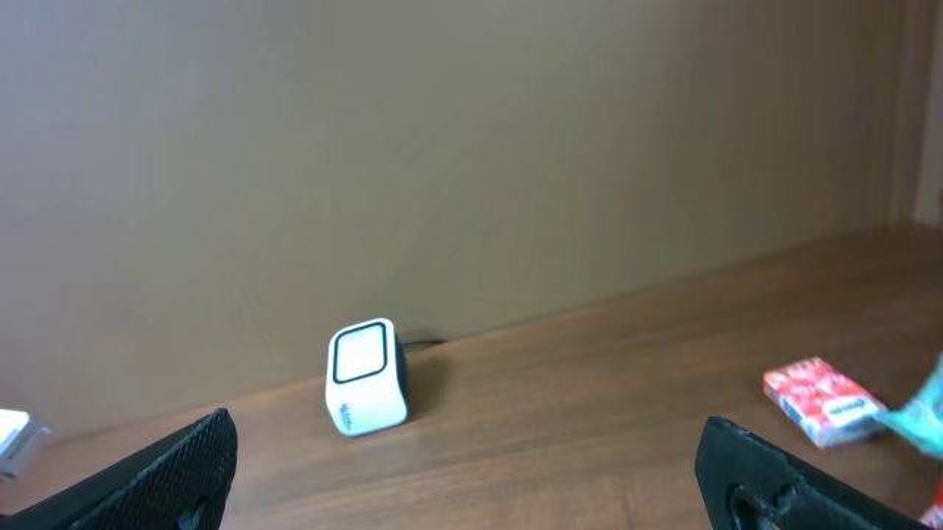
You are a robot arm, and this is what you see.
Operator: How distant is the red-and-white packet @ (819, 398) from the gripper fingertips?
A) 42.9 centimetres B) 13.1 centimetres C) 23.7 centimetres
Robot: A) 42.9 centimetres
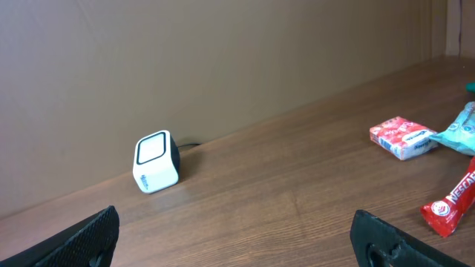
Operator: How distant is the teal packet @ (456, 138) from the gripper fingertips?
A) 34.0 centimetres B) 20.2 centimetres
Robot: A) 34.0 centimetres
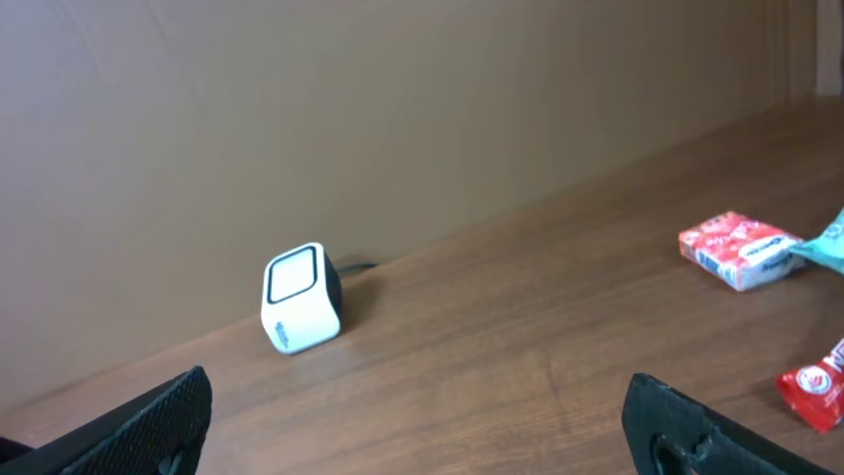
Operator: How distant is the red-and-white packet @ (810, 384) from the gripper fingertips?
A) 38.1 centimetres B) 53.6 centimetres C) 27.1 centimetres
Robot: C) 27.1 centimetres
